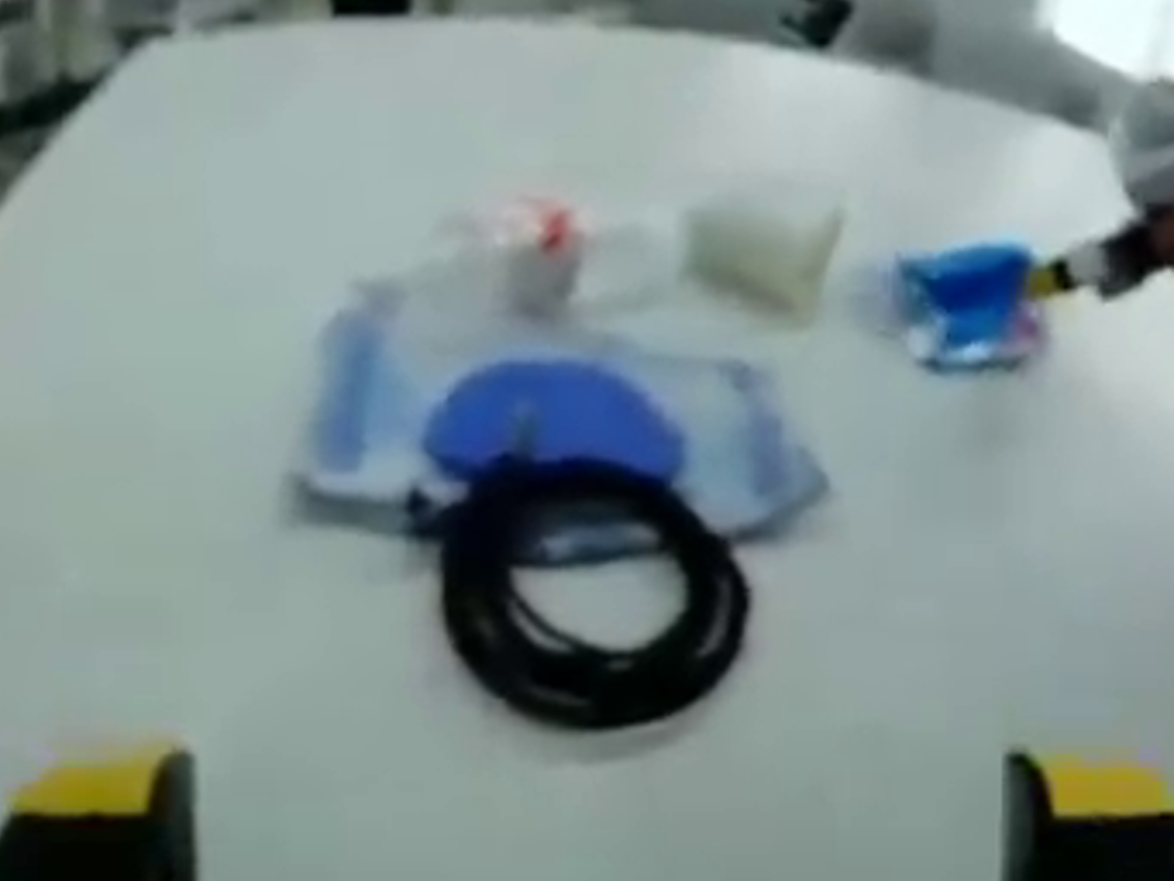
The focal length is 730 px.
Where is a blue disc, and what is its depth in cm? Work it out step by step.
Pixel: (535, 407)
Edges: (432, 418), (669, 422)
Size in the image = √((669 − 432)² + (422 − 418)²) = 237 px
True size ≈ 10.4 cm
Distance from the camera = focal length × true size / size in the image = 730 × 10.4 / 237 = 32.0 cm
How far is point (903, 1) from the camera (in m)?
1.857
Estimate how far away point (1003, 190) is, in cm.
75.5
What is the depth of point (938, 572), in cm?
29.7
